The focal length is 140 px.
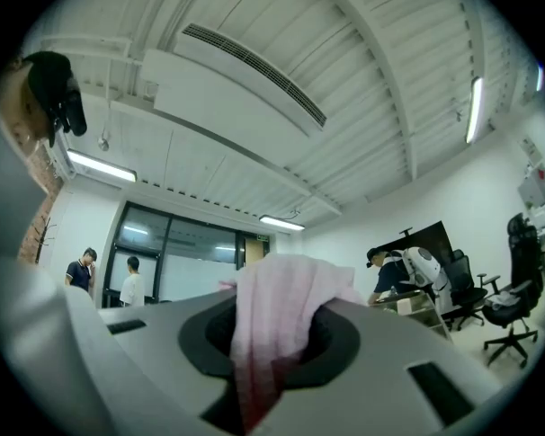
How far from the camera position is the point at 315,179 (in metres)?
2.303

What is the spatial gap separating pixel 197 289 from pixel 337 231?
3438 mm

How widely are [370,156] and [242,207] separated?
2.657 meters

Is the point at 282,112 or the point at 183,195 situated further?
the point at 183,195

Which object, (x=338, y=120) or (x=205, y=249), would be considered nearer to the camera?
(x=338, y=120)

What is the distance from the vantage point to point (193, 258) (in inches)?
100.70

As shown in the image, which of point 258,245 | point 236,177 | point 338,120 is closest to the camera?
point 338,120

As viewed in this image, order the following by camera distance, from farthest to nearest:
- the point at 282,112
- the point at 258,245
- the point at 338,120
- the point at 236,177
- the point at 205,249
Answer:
the point at 258,245 → the point at 205,249 → the point at 236,177 → the point at 338,120 → the point at 282,112

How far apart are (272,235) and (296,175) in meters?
2.088

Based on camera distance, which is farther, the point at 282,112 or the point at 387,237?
the point at 387,237

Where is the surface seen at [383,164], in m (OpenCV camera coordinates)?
(2.020, -0.968, 1.962)

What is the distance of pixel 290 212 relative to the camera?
3.421m

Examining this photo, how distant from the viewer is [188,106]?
0.839 meters

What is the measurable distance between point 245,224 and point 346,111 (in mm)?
2936

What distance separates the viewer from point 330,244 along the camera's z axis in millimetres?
3279

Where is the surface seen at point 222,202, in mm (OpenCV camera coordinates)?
(-1072, -326, 2801)

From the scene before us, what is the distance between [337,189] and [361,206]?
34.36 inches

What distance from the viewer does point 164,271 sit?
6.766 ft

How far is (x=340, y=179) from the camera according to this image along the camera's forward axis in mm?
2333

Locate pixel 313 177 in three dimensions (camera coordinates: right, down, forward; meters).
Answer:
(0.717, -0.706, 2.262)

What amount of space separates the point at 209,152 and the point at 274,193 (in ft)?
4.678

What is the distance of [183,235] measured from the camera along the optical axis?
2590mm

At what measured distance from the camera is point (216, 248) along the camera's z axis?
9.784ft
